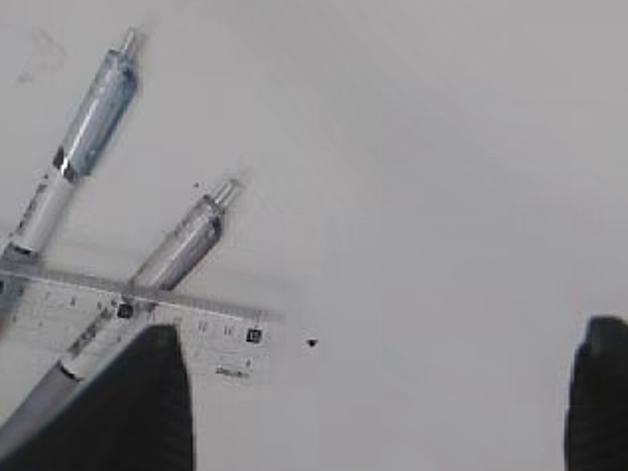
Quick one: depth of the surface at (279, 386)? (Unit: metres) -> Close to 0.395 metres.
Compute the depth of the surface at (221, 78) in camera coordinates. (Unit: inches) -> About 15.4 inches from the camera.
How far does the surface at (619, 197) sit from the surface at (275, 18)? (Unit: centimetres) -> The distance is about 15.6 centimetres.
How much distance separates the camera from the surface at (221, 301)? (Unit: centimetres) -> Around 39.1 centimetres.
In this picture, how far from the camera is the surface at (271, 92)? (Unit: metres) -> About 0.390 metres from the camera.
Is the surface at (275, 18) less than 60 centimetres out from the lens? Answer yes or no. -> Yes
